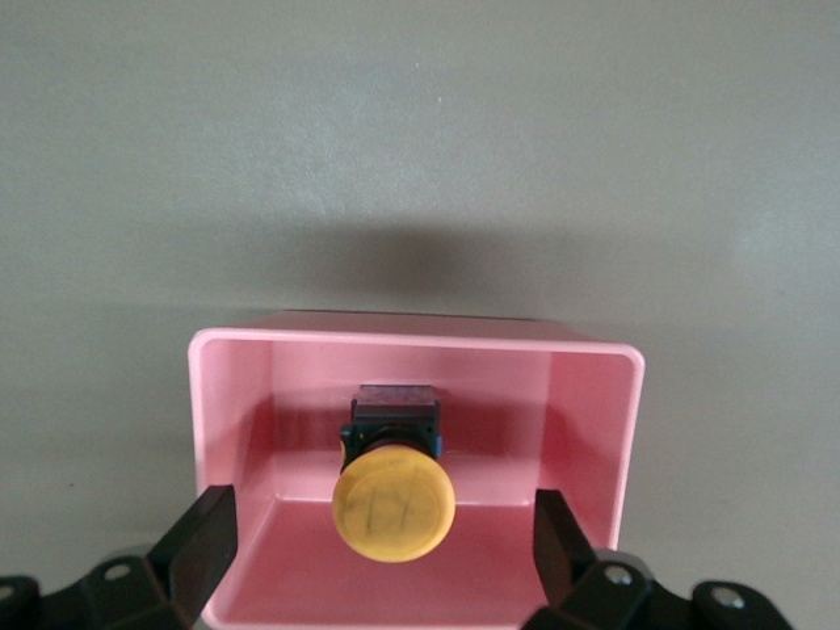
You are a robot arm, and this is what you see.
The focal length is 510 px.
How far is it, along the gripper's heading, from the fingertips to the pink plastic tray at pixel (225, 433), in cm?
1.2 cm
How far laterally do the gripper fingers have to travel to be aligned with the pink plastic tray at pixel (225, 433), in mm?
57 mm left
